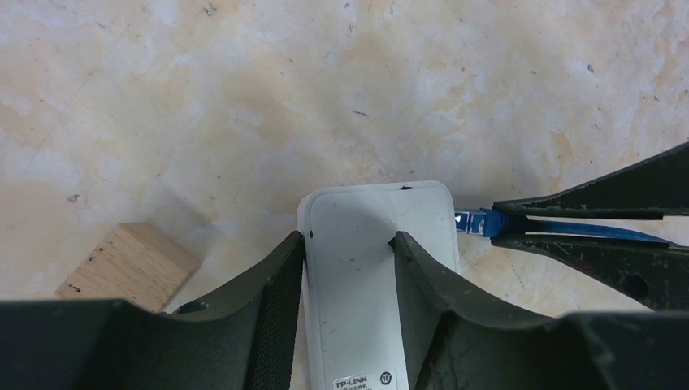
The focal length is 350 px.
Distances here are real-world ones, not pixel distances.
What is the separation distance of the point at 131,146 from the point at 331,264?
0.321ft

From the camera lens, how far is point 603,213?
0.121 meters

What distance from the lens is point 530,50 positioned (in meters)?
0.206

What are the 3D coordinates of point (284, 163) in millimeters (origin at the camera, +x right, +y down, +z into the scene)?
(-30, -15, 164)

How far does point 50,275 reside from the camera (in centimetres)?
13.6

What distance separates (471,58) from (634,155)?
0.128 meters

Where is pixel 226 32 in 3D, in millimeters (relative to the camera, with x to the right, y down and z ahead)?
(-57, -75, 161)

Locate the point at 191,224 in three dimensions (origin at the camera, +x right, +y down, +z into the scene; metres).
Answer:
(-0.069, 0.013, 0.151)

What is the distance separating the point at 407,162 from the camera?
0.592ft

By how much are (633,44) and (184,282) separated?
0.976 ft

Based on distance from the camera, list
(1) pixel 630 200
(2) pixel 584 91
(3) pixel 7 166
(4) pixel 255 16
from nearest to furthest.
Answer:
(1) pixel 630 200
(3) pixel 7 166
(4) pixel 255 16
(2) pixel 584 91

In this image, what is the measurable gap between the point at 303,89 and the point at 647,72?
0.755ft

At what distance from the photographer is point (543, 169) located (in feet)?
0.665

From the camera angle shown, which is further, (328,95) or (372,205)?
(328,95)

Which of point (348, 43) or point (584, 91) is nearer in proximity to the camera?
point (348, 43)

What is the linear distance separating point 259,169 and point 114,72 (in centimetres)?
7.3

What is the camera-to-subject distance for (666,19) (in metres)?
0.239

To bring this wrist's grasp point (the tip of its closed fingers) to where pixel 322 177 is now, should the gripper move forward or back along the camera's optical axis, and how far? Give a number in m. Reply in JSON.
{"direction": "forward", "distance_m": 0.019}

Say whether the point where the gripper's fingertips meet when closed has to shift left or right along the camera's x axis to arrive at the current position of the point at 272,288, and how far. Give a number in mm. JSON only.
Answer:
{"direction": "left", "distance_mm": 19}

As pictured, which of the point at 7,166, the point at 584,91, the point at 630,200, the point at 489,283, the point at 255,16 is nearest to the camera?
the point at 630,200

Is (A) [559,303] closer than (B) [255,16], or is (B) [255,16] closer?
(B) [255,16]

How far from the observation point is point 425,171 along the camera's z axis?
0.599 feet

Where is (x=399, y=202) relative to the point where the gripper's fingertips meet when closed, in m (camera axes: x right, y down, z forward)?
(0.021, -0.016, 0.004)

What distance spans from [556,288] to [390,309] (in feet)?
0.370

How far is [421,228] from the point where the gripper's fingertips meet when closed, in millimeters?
32

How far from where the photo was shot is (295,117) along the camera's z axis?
0.547 ft

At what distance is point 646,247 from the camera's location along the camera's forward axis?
0.351 ft
